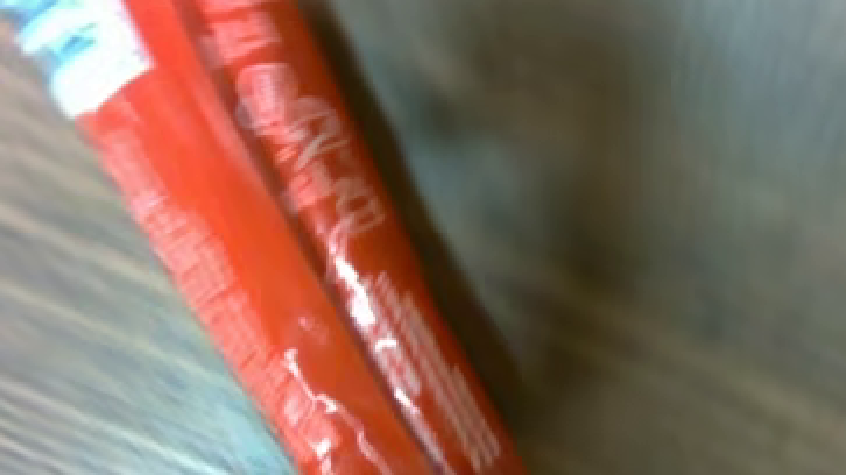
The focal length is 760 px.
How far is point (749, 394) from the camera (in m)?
0.095
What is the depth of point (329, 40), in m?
0.084
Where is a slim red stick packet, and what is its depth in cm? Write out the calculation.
Pixel: (297, 280)
Endpoints: (192, 308), (378, 187)
Size in the image = √((378 - 192)² + (308 - 187)²) = 222 px
Real size ≈ 2.6 cm
Depth = focal length × real size / size in the image = 760 × 2.6 / 222 = 8.9 cm
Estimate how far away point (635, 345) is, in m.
0.094
